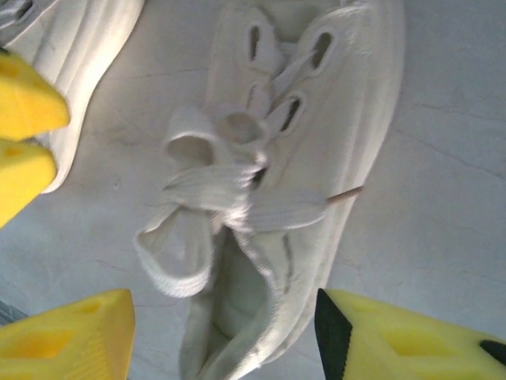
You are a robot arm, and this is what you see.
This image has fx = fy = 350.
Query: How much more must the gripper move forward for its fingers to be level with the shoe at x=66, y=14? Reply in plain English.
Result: Moving straight along its axis, the tool tip reaches the level of the shoe at x=66, y=14 after 18.6 cm.
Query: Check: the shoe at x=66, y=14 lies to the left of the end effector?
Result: yes
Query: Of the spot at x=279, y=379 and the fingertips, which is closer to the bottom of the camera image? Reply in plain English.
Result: The spot at x=279, y=379 is nearer the bottom of the camera image than the fingertips.
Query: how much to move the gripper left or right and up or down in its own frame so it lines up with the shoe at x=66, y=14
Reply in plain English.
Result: Aligning the claw with the shoe at x=66, y=14 in the gripper's frame takes 10.4 cm to the left and 6.7 cm up.
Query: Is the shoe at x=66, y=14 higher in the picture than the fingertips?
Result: Yes.
